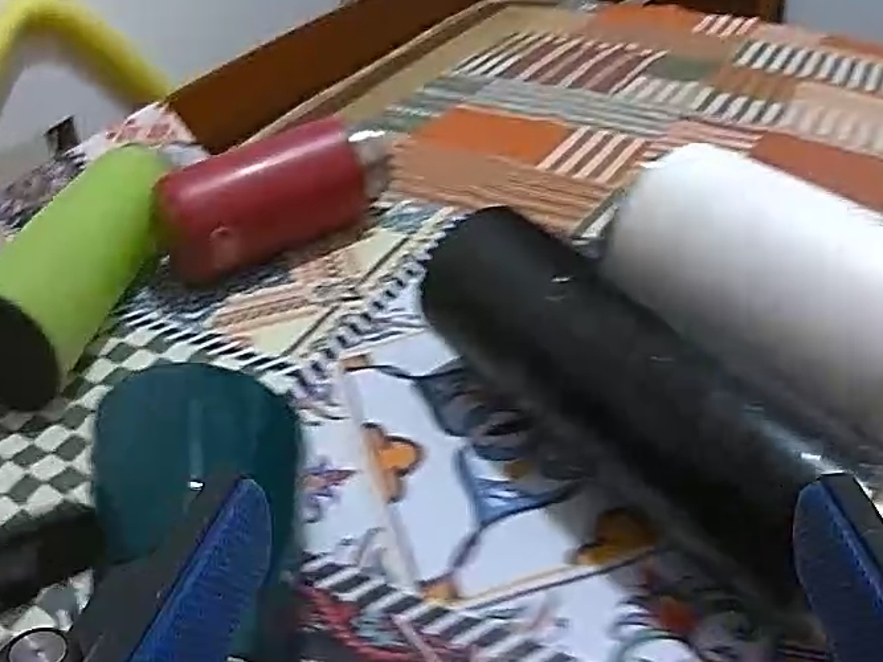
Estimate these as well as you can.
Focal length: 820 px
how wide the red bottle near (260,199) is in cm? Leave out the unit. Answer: 5.9
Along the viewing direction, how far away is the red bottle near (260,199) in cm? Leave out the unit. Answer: 40.0
